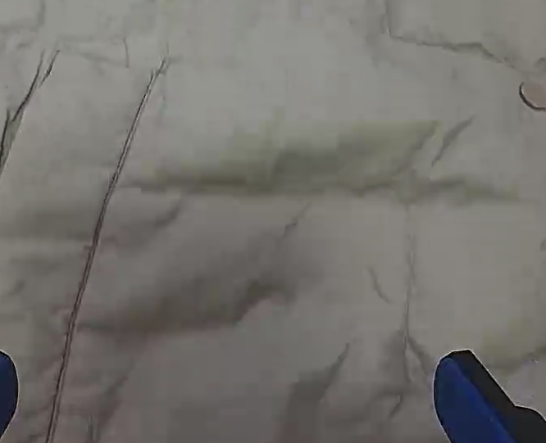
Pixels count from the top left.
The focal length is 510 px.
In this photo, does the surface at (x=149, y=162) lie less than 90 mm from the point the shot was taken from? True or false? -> False.
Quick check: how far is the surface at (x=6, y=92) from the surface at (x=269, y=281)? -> ~107 mm.
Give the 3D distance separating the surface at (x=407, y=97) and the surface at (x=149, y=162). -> ~90 mm.
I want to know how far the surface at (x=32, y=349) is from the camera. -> ~141 mm.
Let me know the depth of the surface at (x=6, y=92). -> ~148 mm.
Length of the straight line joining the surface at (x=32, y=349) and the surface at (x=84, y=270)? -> ~30 mm.
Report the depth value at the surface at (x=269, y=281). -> ~154 mm.
